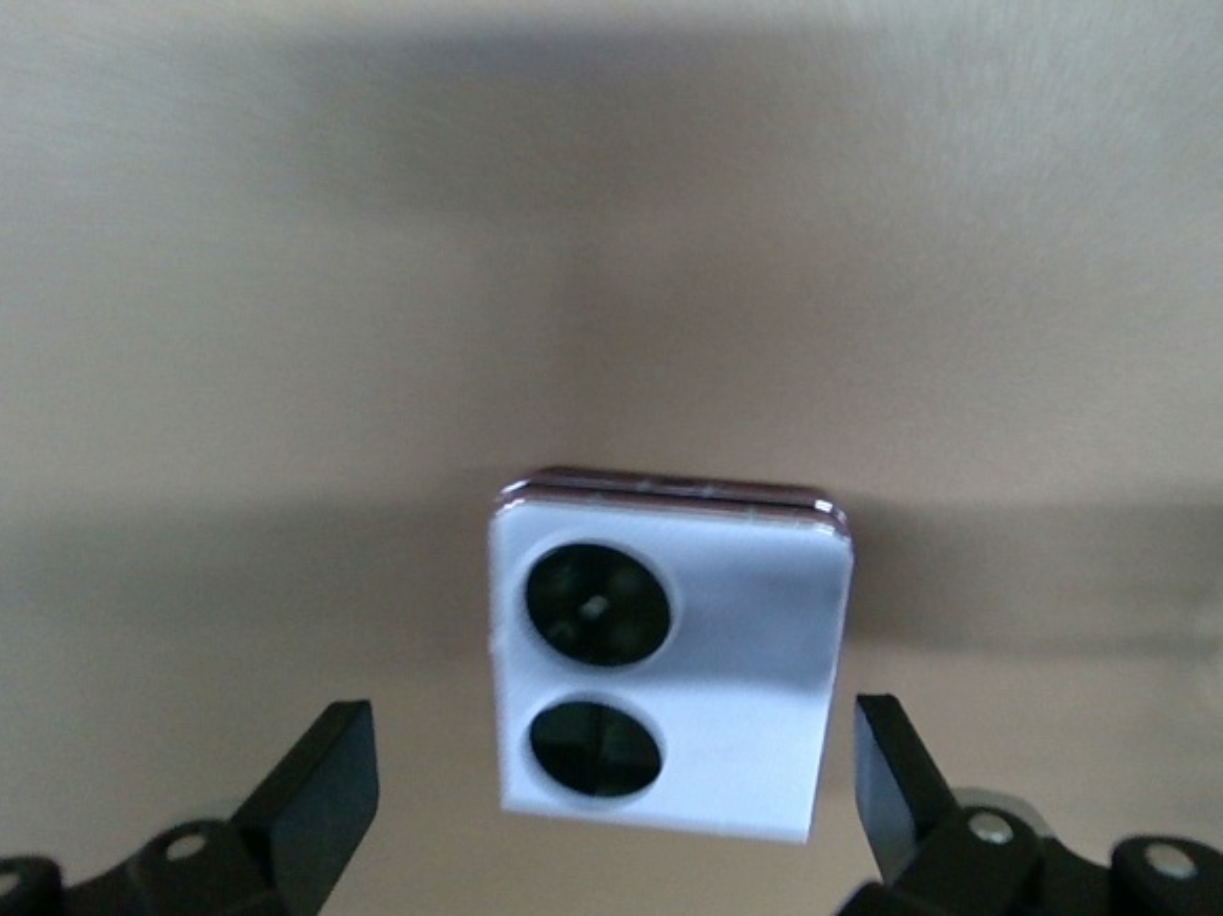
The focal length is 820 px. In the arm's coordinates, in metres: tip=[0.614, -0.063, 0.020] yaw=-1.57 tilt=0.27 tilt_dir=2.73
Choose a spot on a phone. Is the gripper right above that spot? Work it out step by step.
Phone: at (669, 664)
Going straight down, the gripper lands at: (629, 651)
Offset right in the picture ~ 0.009 m
Offset up in the picture ~ -0.004 m
Picture right, in the arm's axes = (cos(yaw), sin(yaw)) = (cos(-1.57), sin(-1.57)) = (0.001, -1.000)
Picture up, in the arm's axes = (-sin(yaw), cos(yaw)) = (1.000, 0.001)
Move = offset right * picture right + offset up * picture up = 0.009 * (0.001, -1.000) + (-0.004) * (1.000, 0.001) = (-0.004, -0.009) m
New position = tip + move = (0.614, -0.063) + (-0.004, -0.009) = (0.610, -0.072) m
Length of the move = sqrt((-0.004)**2 + (-0.009)**2) = 0.010 m
Lined up (within 0.02 m)? 0.010 < 0.02, so yes
